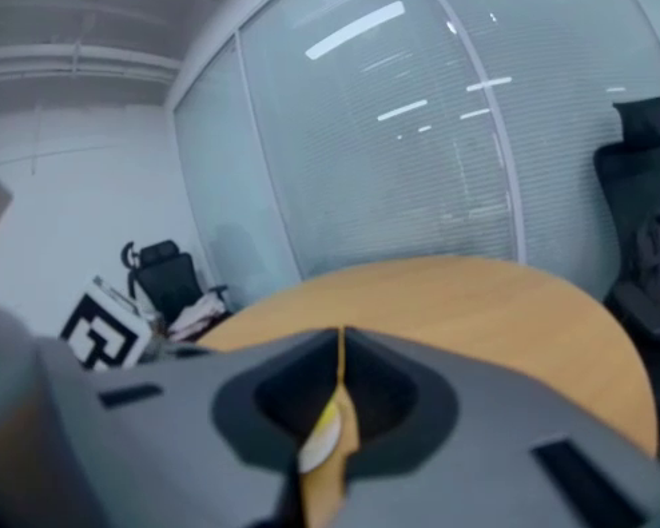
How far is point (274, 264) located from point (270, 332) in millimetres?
758

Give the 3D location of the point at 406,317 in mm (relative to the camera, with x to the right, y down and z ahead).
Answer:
(171, 123, 437)

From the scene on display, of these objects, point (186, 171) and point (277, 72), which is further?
point (186, 171)

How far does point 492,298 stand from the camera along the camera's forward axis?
1.234 ft

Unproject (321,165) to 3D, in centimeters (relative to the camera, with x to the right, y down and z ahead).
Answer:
(-4.3, -44.9, 84.6)

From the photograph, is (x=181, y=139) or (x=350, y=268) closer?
(x=350, y=268)

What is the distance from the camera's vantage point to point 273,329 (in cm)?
55.2

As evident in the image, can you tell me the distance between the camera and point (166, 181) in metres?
1.472

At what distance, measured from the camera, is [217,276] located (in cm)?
172.4

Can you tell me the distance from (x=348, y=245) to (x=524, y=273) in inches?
27.26

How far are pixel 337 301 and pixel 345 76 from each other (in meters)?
0.894

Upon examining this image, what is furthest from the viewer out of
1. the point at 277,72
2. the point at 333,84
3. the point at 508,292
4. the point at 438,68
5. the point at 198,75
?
the point at 198,75

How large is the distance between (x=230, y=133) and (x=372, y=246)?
1.123 meters

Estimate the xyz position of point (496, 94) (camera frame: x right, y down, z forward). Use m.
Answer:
(0.573, -0.558, 0.409)

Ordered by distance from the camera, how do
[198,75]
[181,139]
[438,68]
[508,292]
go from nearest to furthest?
1. [508,292]
2. [438,68]
3. [198,75]
4. [181,139]

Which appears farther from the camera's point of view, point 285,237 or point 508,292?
point 285,237

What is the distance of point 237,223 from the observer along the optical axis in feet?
4.281

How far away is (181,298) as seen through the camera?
148.2cm

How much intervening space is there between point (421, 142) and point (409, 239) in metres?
0.388

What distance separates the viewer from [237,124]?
0.996 meters

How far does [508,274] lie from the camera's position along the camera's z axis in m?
0.427

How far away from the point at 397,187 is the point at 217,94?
1.375m

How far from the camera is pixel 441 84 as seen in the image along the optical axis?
488 mm
